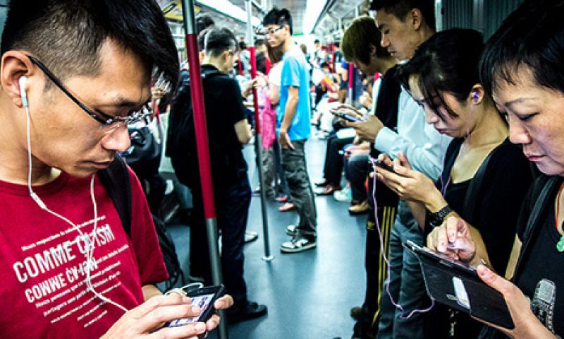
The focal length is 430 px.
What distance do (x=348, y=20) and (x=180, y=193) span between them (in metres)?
7.42

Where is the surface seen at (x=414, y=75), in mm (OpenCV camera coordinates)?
(517, -363, 1666)

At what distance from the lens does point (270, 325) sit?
2.92 m

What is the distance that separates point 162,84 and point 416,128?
57.0 inches

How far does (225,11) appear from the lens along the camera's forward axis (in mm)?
4676

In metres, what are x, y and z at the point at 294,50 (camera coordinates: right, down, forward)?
(0.11, -1.07, 3.87)

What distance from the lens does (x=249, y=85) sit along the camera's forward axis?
3492 millimetres

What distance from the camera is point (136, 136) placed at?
2.83 m

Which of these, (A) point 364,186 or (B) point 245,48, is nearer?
(A) point 364,186

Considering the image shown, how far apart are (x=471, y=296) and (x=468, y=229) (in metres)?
0.30

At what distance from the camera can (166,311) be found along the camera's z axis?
881mm

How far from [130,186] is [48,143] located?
29 cm

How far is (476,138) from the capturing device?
5.10 ft

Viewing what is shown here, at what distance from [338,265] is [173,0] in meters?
2.59

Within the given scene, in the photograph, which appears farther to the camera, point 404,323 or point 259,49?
point 259,49

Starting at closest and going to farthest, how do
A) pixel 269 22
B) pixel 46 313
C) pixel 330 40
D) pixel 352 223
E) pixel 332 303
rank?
pixel 46 313 → pixel 332 303 → pixel 269 22 → pixel 352 223 → pixel 330 40

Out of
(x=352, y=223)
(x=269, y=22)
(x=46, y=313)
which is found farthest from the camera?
(x=352, y=223)

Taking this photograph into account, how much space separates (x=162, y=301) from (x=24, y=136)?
455 millimetres

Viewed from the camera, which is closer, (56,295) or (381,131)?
(56,295)

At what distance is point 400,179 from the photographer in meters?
1.60

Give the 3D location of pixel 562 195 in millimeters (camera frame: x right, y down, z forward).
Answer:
(704, 65, 1074)

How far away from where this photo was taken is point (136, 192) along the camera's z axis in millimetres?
1202

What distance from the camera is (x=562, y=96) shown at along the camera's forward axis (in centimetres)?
95
